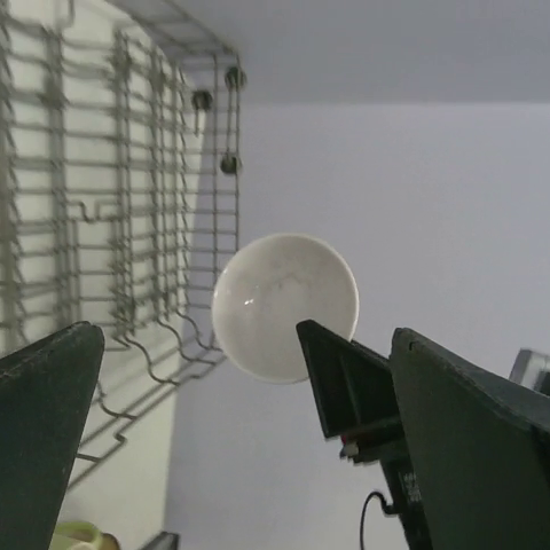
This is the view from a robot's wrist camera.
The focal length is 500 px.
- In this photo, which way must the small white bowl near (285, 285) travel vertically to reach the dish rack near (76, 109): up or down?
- Up.
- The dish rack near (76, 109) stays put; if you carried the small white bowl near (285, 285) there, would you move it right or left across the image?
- Left.
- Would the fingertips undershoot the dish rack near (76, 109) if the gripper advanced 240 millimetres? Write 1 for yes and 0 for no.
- 1
